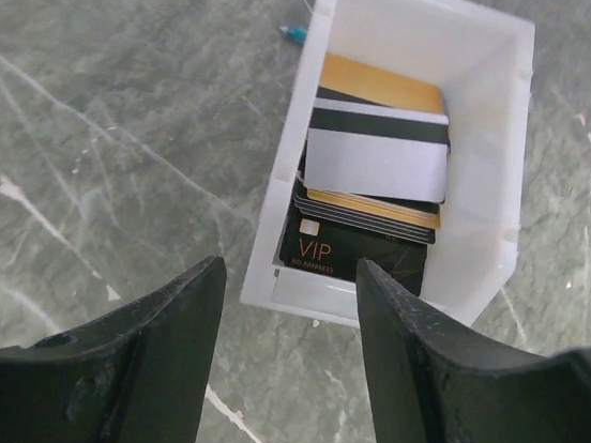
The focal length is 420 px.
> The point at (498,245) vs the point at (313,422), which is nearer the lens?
point at (498,245)
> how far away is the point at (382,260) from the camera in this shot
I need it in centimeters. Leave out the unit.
25.3
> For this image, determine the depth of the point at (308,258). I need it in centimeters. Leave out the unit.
24.7
